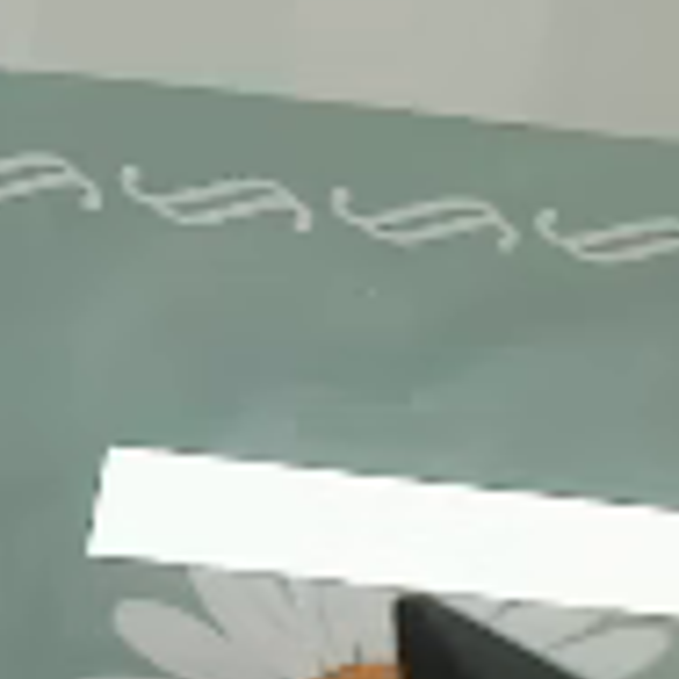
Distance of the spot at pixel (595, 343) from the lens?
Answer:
305 millimetres
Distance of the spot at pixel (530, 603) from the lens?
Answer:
333 millimetres
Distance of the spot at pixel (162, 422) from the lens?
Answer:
298 millimetres
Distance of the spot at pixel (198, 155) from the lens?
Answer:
273 millimetres
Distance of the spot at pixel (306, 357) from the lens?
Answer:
296 millimetres
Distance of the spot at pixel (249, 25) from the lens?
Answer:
264 millimetres
